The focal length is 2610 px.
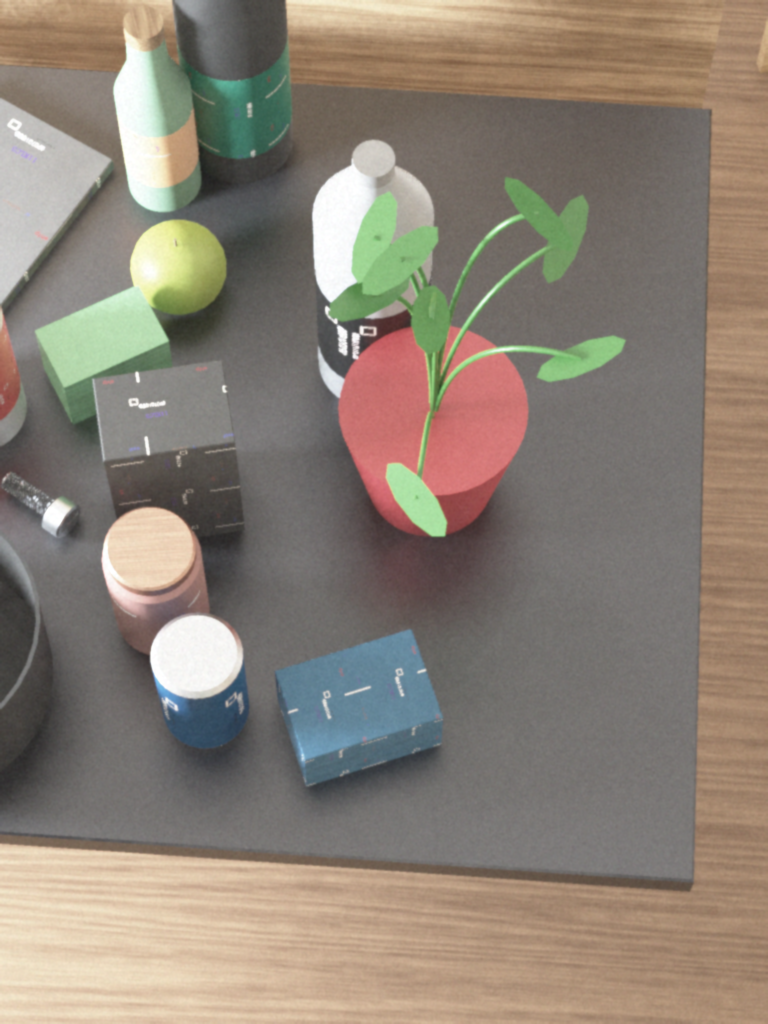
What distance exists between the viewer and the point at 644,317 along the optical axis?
83.86 inches

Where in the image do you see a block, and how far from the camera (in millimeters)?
[101, 348], 2041 millimeters

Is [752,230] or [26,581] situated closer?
[26,581]

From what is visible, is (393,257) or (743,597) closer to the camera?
(393,257)

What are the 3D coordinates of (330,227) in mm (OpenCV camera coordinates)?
(-38, -205, 1879)

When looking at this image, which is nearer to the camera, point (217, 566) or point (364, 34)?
point (217, 566)

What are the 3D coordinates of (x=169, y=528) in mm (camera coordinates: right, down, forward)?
(-156, 12, 1905)

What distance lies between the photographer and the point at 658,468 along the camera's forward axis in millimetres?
2076

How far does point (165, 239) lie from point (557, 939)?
0.913 metres

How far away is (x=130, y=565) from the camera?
1.893 m

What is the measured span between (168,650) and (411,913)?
2.718ft

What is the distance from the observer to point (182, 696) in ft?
6.145

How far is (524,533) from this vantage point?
2.053 metres

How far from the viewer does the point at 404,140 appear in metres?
2.196

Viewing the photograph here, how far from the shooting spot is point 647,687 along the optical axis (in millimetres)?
2002

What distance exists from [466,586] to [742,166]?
3.620ft

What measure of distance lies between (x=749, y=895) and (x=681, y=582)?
2.304ft

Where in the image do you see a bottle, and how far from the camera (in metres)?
(156, 117), 2.037 metres

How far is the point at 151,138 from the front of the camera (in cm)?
206.2
